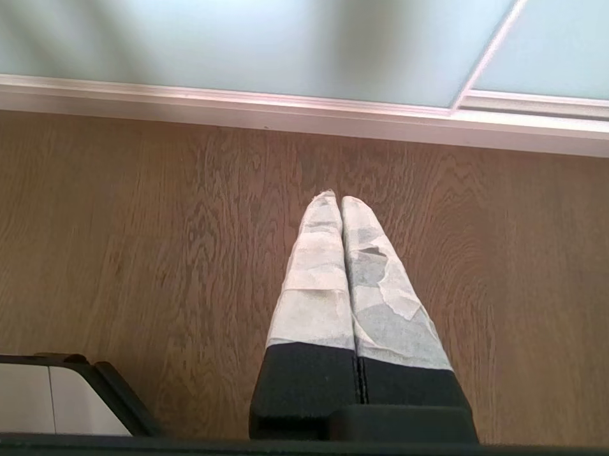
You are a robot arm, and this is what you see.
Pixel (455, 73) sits 23.2 inches from the camera.
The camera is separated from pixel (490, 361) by 25.4 inches.
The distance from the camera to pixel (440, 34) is 20.5 inches.
